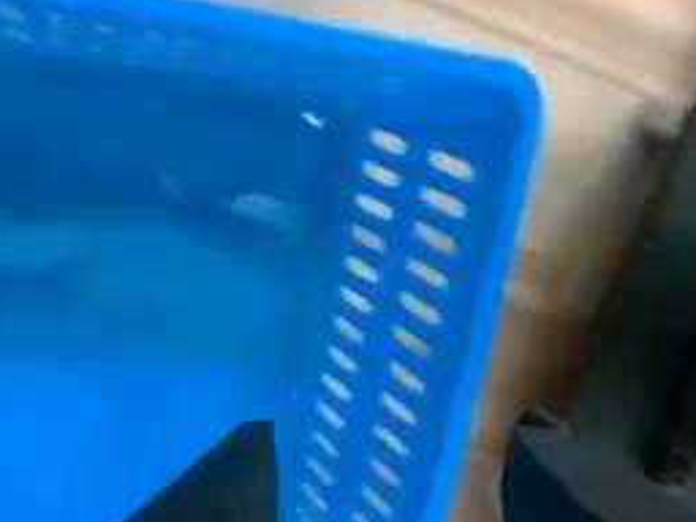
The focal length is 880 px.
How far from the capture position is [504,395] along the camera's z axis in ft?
0.783

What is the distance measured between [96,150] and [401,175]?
0.064 metres

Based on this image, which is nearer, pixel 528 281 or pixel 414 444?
pixel 414 444

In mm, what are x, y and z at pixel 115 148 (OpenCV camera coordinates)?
(-49, -24, 184)

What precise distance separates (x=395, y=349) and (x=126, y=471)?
75 millimetres

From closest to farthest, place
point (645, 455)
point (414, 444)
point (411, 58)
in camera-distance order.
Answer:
point (411, 58) < point (414, 444) < point (645, 455)

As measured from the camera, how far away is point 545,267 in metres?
0.231

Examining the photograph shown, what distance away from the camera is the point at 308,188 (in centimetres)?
20.1

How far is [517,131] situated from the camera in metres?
0.151

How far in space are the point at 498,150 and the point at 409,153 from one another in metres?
0.029

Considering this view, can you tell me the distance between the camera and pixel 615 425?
0.219 meters

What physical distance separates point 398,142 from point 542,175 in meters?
0.054

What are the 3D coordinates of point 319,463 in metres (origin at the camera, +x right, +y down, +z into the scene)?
(-0.007, 0.048, 0.208)

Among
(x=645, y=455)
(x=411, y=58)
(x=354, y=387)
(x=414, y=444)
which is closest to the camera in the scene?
(x=411, y=58)

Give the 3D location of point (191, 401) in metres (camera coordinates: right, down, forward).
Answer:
(-0.037, 0.034, 0.208)

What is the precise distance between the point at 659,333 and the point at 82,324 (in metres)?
0.136

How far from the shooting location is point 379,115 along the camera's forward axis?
0.189 m

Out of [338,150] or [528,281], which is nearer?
[338,150]

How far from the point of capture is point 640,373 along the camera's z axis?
217 mm

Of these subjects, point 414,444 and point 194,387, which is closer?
point 414,444

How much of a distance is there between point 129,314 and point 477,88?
94 mm

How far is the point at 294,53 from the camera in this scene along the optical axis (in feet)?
0.481

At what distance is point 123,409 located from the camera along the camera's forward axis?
0.203m
